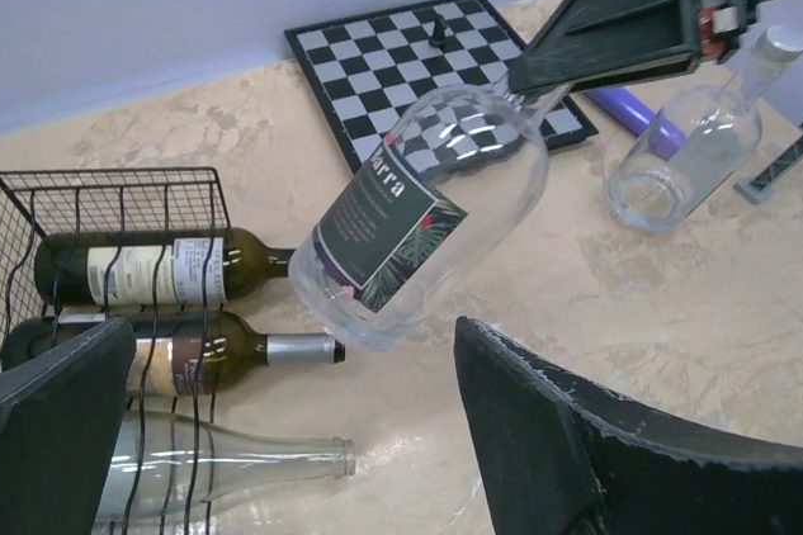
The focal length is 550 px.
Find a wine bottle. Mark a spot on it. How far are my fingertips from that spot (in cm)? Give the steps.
Where the fingertips would meet: pixel (293, 325), depth ≈ 14.8 cm
Wine bottle: pixel (95, 268), depth ≈ 49.7 cm
Forward = object depth - fingertip depth = 49.7 - 14.8 = 34.9 cm
Right of the fingertips ≈ -20.0 cm
Down from the fingertips ≈ 0.5 cm
Total distance = √(forward² + right² + down²) = √(34.9² + (-20.0)² + 0.5²) = 40.2 cm
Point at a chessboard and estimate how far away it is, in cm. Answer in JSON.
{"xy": [372, 62], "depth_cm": 74.3}
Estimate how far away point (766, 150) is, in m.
0.698
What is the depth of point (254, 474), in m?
0.441
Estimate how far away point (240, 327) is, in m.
0.485
